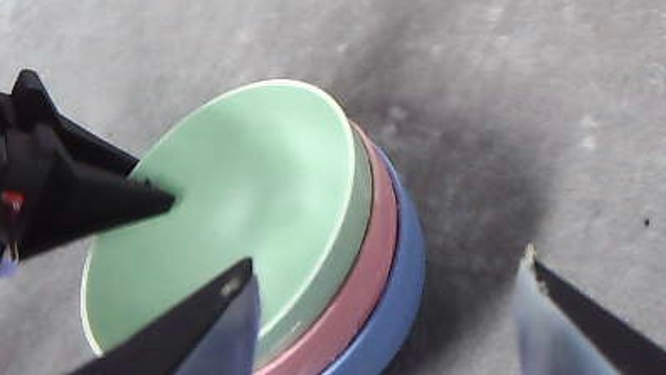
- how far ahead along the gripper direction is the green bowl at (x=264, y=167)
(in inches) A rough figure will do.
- 10 in
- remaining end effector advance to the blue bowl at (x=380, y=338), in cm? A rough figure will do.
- 14 cm
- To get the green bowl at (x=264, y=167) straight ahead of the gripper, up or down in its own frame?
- down
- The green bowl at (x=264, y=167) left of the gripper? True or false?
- true
